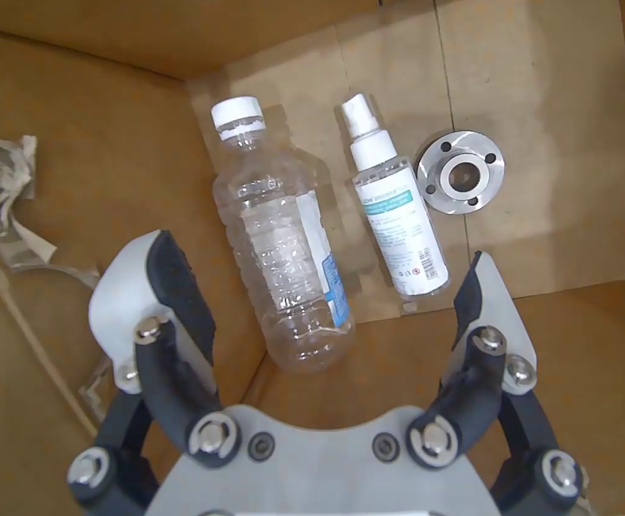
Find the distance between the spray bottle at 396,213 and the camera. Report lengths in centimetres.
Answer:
17.9
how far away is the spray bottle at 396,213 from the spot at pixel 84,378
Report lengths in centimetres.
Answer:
17.3
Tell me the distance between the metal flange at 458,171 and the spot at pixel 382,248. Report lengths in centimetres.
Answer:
7.4
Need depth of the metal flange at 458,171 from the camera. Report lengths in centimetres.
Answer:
19.0
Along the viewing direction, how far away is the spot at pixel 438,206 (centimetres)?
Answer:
19.8
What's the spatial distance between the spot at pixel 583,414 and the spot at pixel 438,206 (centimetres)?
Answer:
13.7
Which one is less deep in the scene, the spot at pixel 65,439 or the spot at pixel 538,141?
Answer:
spot at pixel 65,439
